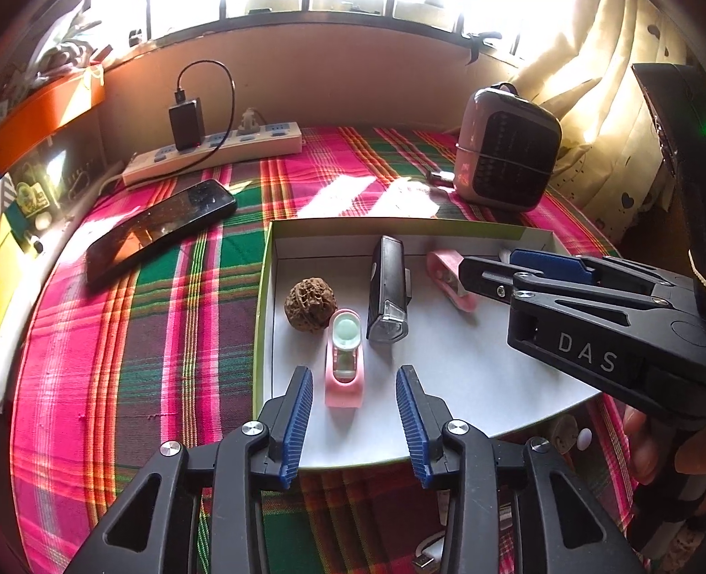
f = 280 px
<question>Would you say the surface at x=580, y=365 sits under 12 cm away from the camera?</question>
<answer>yes</answer>
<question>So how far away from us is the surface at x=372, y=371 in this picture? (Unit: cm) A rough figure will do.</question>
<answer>15 cm</answer>
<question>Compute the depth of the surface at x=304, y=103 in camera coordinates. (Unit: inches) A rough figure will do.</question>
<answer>16 in</answer>
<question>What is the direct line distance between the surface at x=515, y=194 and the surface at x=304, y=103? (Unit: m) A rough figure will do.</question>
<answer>0.36 m</answer>
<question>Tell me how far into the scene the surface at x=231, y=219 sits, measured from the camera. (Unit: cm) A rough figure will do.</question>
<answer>23 cm</answer>
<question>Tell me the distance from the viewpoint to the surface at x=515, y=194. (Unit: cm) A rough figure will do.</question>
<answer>26 cm</answer>
